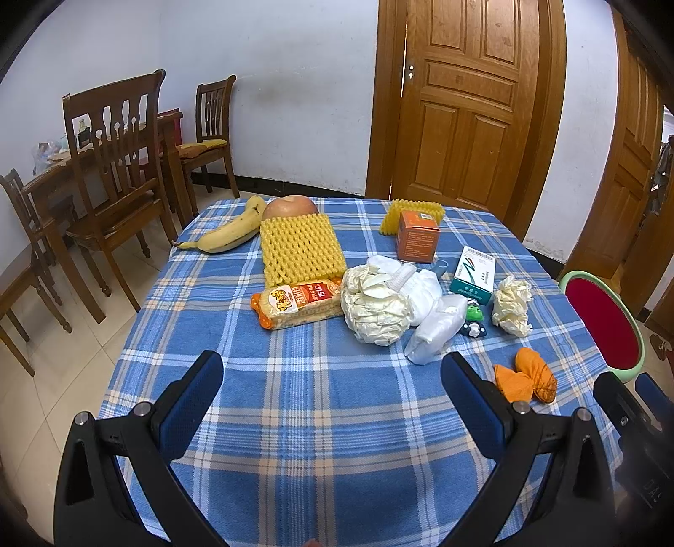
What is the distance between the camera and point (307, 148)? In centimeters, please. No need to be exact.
145
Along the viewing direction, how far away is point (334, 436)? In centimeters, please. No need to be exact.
16
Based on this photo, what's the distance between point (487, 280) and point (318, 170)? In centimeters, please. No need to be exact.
146
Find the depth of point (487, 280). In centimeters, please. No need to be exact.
26
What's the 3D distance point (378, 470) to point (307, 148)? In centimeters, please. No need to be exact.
162
